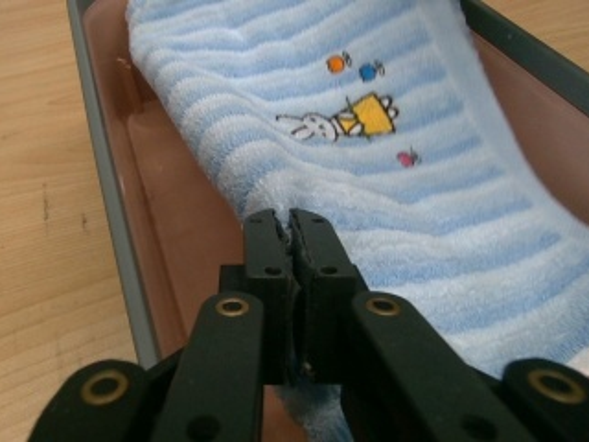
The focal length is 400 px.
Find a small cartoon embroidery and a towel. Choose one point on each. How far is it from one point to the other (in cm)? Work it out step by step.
Small cartoon embroidery: pixel (363, 118), depth ≈ 19.1 cm
Towel: pixel (326, 96), depth ≈ 19.8 cm
Offset across the image ≈ 2.1 cm
Depth offset = 19.8 - 19.1 = 0.7 cm
Distance = sqrt(offset across the image^2 + depth offset^2) = sqrt(2.1^2 + 0.7^2) = 2.2 cm
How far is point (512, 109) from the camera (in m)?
0.19
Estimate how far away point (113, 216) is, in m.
0.13
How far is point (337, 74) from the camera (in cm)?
20.2
